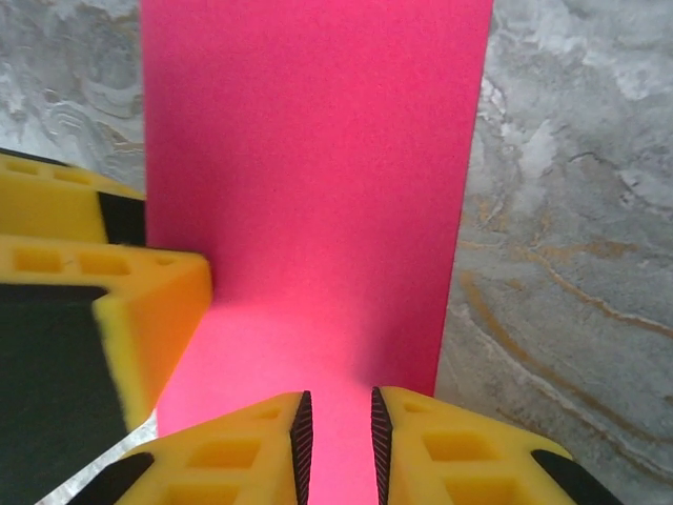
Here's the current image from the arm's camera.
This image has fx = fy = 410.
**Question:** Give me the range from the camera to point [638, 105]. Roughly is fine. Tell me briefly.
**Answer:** Depth: 0.07 m.

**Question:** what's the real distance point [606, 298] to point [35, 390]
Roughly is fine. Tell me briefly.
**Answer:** It comes to 0.10 m.

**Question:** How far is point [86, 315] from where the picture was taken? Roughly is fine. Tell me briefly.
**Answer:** Point [86, 315] sits about 0.07 m away.

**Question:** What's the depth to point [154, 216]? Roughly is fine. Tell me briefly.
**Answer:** Its depth is about 0.12 m.

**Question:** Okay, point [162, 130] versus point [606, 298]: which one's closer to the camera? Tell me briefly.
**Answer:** Point [606, 298] sits closer.

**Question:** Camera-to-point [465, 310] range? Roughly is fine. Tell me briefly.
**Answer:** 0.09 m or so.

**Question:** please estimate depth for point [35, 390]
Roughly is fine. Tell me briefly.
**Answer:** Estimated at 0.07 m.

